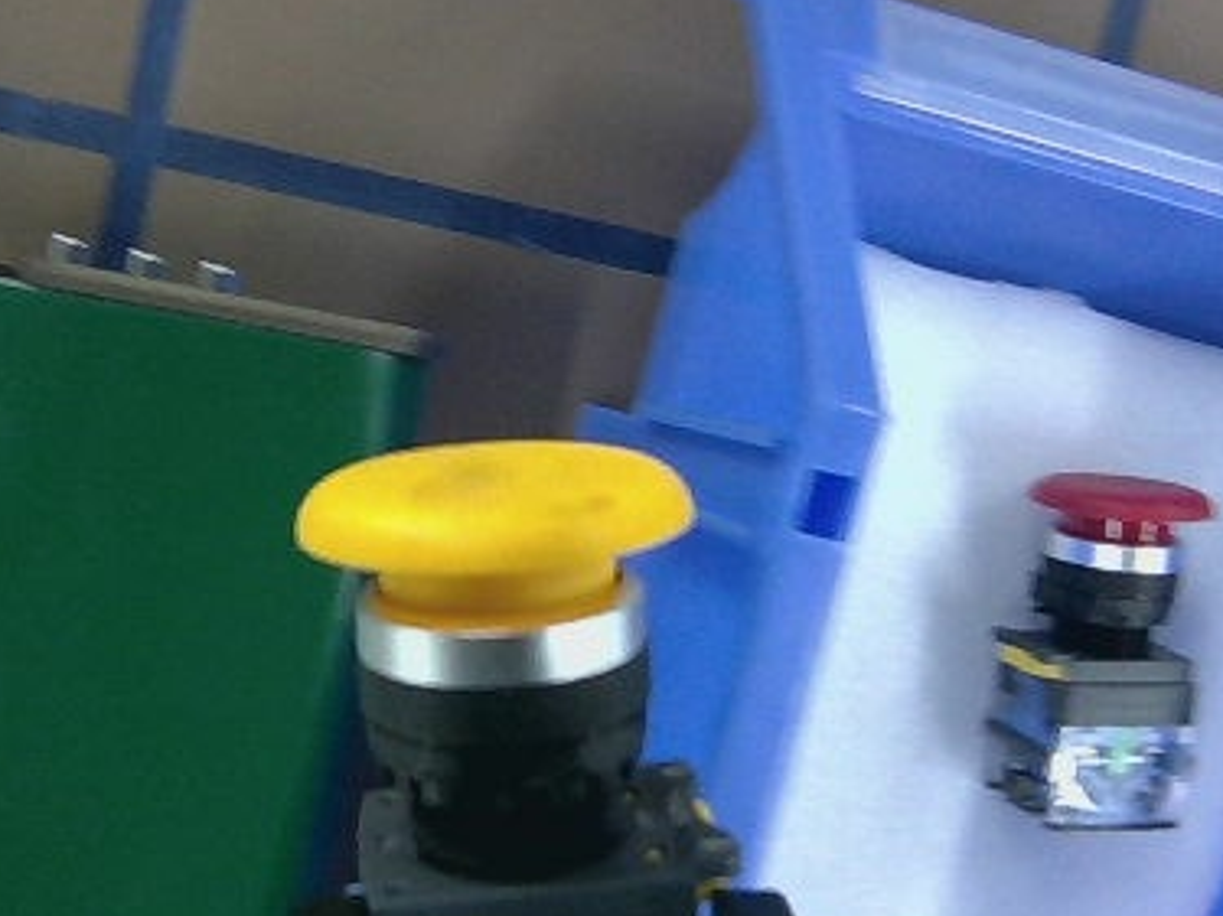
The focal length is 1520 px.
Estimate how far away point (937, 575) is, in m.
0.38
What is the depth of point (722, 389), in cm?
30.3
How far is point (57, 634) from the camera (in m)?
0.29
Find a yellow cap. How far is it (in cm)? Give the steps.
Location: (507, 536)
Edge pixels: (298, 534), (673, 534)
Size in the image = 673 - 298 = 375 px
Physical size ≈ 3.9 cm
Depth = focal length · physical size / size in the image = 1520 · 3.9 / 375 = 15.8 cm
